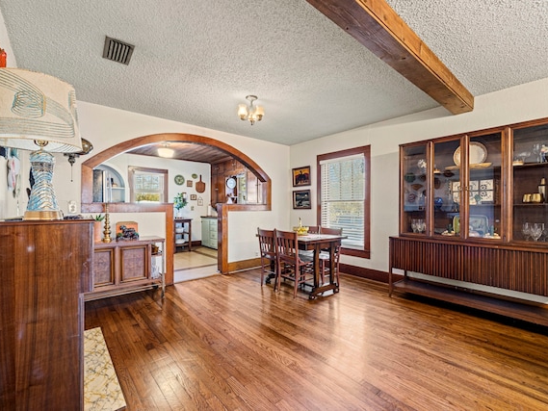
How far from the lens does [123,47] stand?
226cm

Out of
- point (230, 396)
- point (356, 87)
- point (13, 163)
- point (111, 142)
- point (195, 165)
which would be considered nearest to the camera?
point (230, 396)

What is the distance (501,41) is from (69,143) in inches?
124

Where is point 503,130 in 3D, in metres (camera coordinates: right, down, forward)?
(2.43, -0.80, 2.81)

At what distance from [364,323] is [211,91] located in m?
3.09

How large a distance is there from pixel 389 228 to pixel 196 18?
3.65 meters

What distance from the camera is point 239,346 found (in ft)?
7.63

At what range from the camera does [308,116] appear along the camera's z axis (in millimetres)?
4003

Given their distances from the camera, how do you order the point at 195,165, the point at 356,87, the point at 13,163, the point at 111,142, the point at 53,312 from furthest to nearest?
1. the point at 195,165
2. the point at 111,142
3. the point at 356,87
4. the point at 13,163
5. the point at 53,312

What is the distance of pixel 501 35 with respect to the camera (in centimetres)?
206

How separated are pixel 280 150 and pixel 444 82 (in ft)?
11.7

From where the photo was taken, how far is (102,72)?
2.68 m

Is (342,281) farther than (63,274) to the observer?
Yes

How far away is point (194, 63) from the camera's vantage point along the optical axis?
8.20ft

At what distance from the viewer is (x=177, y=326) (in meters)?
2.71

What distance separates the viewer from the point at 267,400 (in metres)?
1.67

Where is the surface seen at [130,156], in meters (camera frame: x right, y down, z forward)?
(-3.64, -1.25, 6.75)

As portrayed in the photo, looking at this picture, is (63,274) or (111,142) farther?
(111,142)

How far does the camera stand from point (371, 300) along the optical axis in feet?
11.2

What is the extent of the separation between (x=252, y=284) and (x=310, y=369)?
2.26 meters

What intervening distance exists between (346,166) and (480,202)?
7.15 ft

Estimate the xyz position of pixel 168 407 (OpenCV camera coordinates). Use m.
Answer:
(-0.65, 1.24, 1.63)

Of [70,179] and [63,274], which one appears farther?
[70,179]
